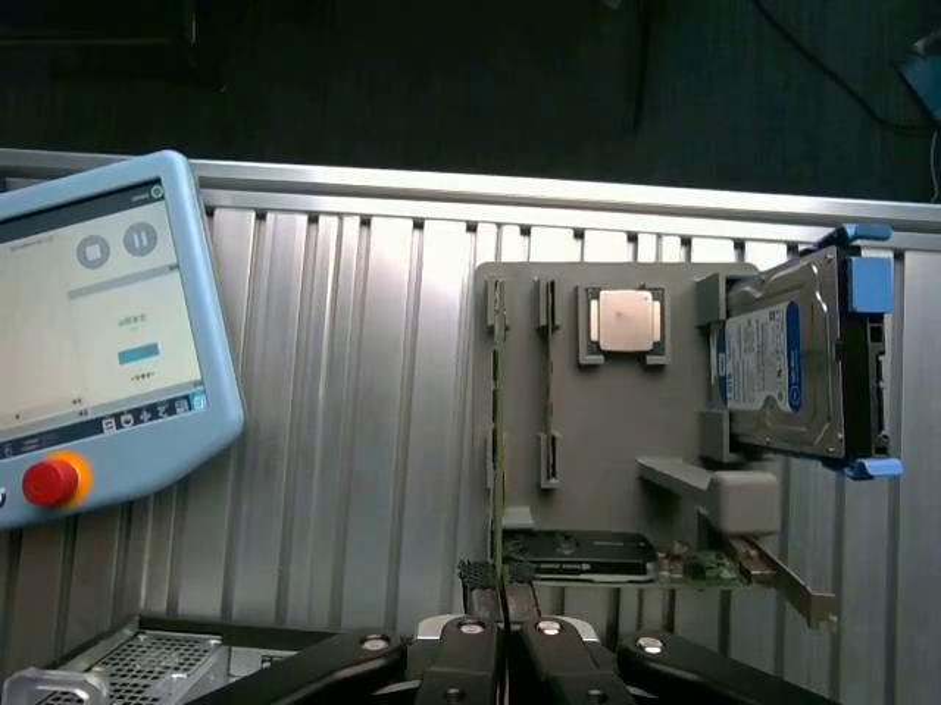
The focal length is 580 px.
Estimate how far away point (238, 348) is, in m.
0.426
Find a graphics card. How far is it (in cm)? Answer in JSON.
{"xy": [590, 555], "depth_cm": 34.2}
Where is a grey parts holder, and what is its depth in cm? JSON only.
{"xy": [590, 441], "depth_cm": 41.2}
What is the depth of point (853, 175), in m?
1.310
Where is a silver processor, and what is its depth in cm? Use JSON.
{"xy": [622, 320], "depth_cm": 40.5}
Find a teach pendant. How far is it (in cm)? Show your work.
Location: (103, 323)
Opposite edges: (65, 177), (128, 500)
Span in the image = √((128 - 65)² + (500 - 177)²) = 329 px
True span ≈ 22.7 cm
Depth = focal length × true span / span in the image = 580 × 22.7 / 329 = 40.0 cm
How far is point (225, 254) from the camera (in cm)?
43.1
